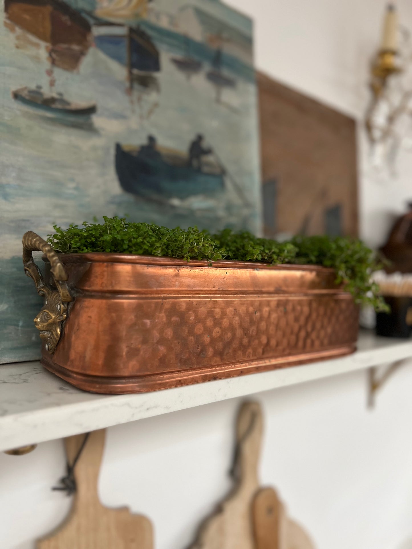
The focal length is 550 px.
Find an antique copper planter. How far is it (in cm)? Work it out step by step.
Position in the image: (182, 318)
Endpoints: (37, 318), (355, 320)
Span in pixels = √((355 − 37)² + (320 − 318)²) = 318 px
Real span ≈ 30.0 cm
Distance from the camera = focal length × real span ÷ span in pixels = 550 × 30.0 ÷ 318 = 51.9 cm
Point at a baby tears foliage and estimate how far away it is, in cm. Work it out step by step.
Position in the image: (229, 246)
Endpoints: (56, 230), (377, 268)
Span in pixels = √((377 − 56)² + (268 − 230)²) = 323 px
Real span ≈ 33.7 cm
Distance from the camera = focal length × real span ÷ span in pixels = 550 × 33.7 ÷ 323 = 57.4 cm
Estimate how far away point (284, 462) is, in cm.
87.5
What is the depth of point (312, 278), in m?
0.632
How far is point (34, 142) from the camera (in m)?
0.612
